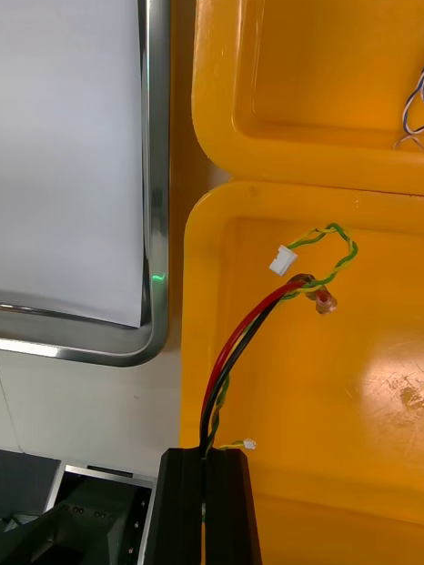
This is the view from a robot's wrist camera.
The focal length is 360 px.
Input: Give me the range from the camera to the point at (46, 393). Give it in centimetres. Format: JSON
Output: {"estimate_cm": 30.9}
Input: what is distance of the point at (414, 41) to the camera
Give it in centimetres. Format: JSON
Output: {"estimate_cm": 16.8}
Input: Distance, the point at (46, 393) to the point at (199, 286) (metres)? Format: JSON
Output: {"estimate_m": 0.222}
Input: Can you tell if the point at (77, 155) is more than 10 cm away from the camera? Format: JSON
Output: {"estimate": true}
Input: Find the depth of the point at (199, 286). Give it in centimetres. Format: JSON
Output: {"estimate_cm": 16.4}
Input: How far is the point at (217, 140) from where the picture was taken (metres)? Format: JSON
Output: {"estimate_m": 0.137}
